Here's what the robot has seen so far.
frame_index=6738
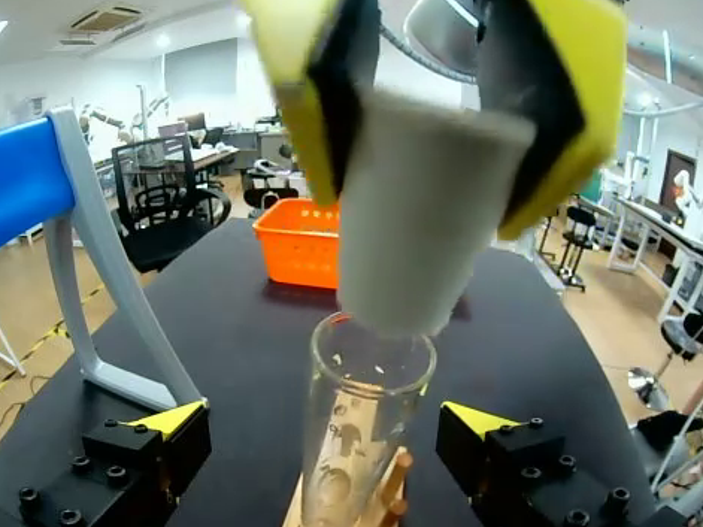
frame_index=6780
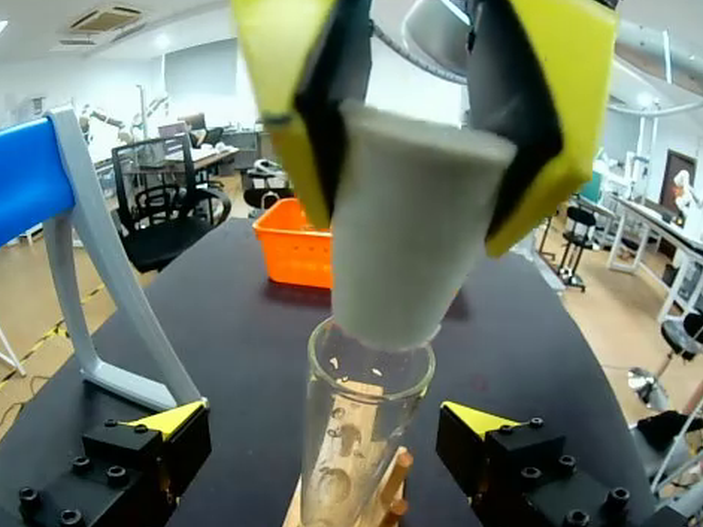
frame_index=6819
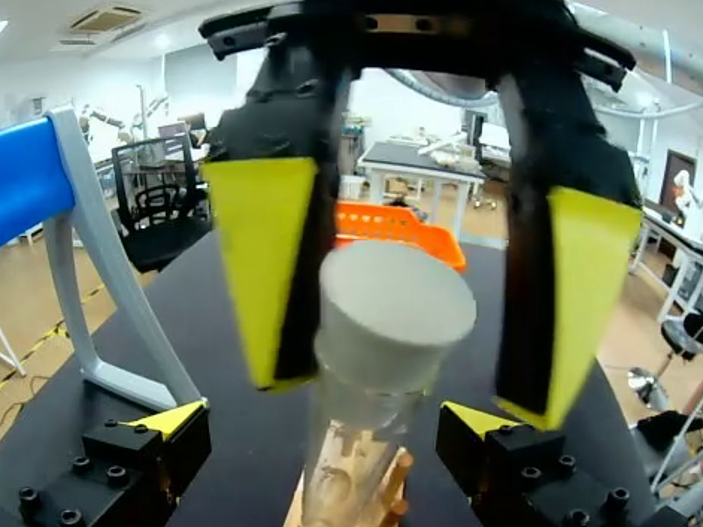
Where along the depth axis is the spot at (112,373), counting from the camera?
244 mm
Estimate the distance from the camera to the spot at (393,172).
1642 mm
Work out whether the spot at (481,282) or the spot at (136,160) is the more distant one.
the spot at (136,160)
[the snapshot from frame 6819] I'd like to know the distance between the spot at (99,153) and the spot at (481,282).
3477 mm
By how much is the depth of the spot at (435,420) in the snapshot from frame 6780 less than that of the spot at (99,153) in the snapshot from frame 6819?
2040 mm
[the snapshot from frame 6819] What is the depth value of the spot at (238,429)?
237 mm
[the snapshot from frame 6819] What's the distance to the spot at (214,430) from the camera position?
231 mm
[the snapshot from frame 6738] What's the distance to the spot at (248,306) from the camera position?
401 mm
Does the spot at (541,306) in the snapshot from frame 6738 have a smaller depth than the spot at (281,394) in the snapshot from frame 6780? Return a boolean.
false
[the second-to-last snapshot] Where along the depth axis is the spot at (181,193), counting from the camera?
1496 mm
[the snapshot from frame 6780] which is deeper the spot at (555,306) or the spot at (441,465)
the spot at (555,306)
